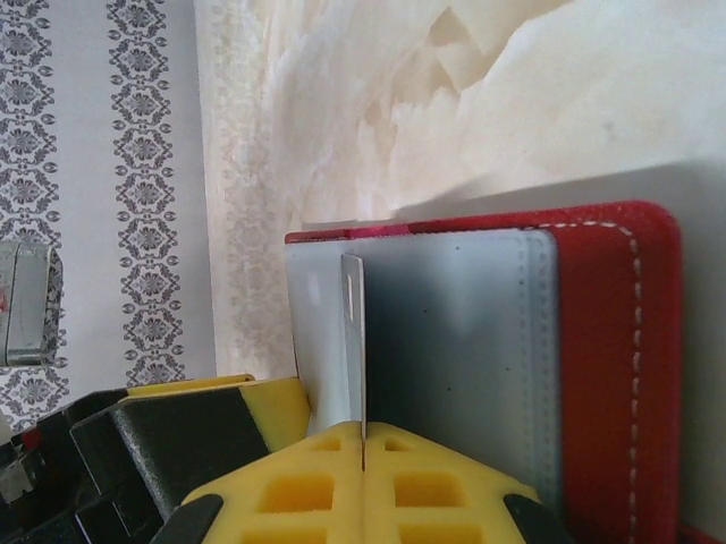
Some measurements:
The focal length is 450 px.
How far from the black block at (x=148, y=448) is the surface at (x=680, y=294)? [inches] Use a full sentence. The direct distance between the surface at (x=680, y=294) and the black block at (x=148, y=448) works out to 5.1 inches.
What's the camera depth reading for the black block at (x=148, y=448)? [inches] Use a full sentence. The distance from the camera to the black block at (x=148, y=448) is 4.9 inches.
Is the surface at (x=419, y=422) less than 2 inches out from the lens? No.
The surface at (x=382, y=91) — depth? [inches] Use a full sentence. The surface at (x=382, y=91) lies at roughly 4.9 inches from the camera.
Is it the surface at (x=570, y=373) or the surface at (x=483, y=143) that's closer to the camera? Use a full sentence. Of the surface at (x=570, y=373) and the surface at (x=483, y=143), the one in front from the camera's view is the surface at (x=570, y=373).
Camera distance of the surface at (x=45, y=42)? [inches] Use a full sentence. The camera sees the surface at (x=45, y=42) at a depth of 21.6 inches.
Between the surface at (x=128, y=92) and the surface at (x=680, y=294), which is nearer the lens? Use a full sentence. Of the surface at (x=680, y=294) and the surface at (x=128, y=92), the shallower in depth is the surface at (x=680, y=294).
